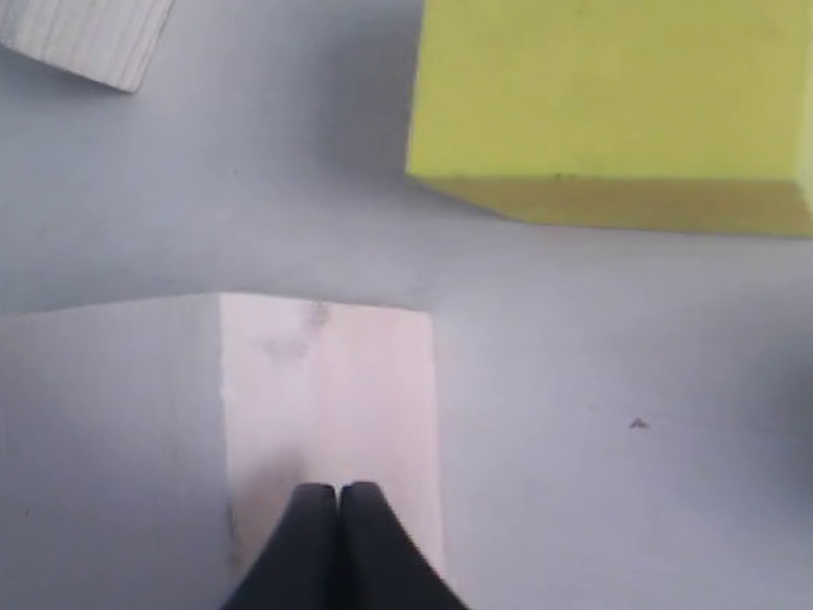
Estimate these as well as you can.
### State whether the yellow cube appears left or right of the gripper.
right

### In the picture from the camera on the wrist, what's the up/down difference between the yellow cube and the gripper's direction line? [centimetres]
6.5 centimeters up

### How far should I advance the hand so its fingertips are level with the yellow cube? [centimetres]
1.0 centimeters

